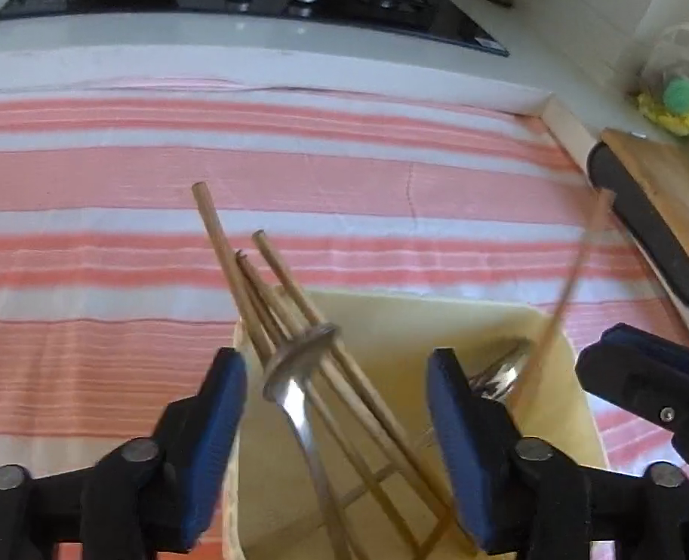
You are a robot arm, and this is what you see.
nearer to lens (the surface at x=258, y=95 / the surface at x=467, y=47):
the surface at x=258, y=95
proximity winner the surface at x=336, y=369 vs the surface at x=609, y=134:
the surface at x=336, y=369
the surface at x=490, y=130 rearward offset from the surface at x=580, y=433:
38.5 centimeters
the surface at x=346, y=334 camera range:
21.1 centimeters
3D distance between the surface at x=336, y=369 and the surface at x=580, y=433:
12.0 centimeters
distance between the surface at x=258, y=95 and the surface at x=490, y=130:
30.5 centimeters
